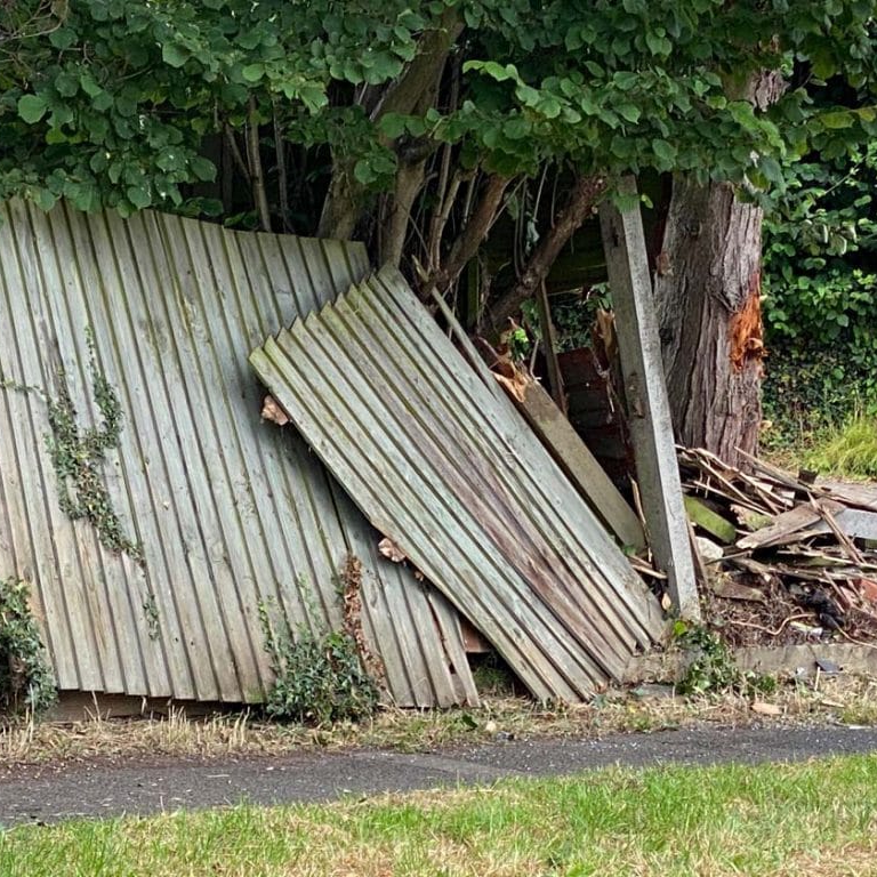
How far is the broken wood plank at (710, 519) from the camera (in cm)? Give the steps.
Opposite edges: (684, 501), (736, 538)
Physical size ~ 38.3 cm
Size in pixels = sqrt((736 - 684)**2 + (538 - 501)**2) = 64 px
Focal length ~ 1490 px
Distance from the camera = focal length * physical size / size in pixels = 1490 * 38.3 / 64 = 891.7 cm
